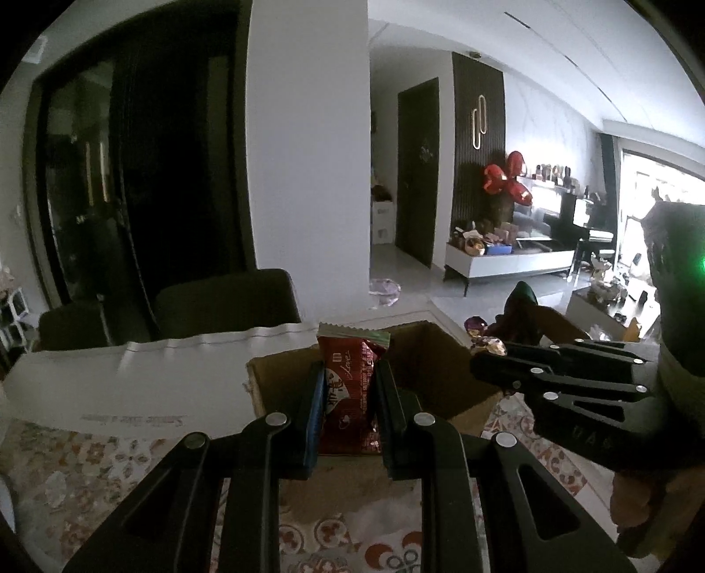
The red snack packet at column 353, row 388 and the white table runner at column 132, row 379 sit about 56.6cm from each other.
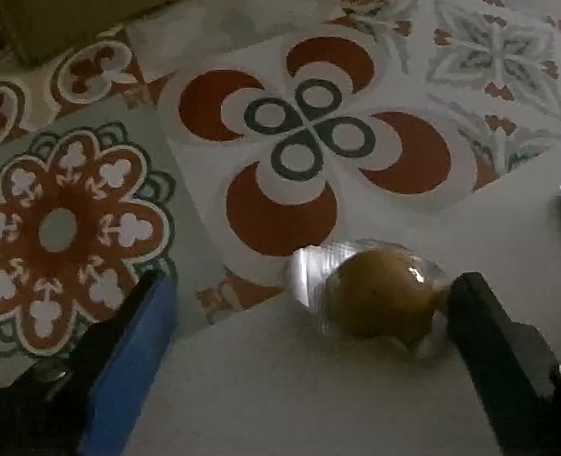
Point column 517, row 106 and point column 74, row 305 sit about 16.6cm from each other.
